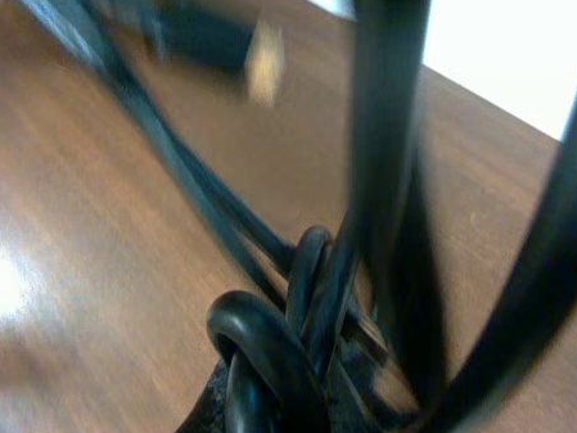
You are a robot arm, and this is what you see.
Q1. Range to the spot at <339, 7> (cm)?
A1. Depth: 73.1 cm.

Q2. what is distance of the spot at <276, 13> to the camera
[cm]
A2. It's 75.4 cm away.

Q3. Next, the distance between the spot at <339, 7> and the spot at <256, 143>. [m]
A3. Estimated: 0.332 m.

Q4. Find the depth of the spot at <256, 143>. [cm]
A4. About 58.9 cm from the camera.

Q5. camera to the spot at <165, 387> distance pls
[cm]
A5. Looks like 42.0 cm.

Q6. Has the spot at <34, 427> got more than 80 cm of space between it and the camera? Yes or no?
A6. no

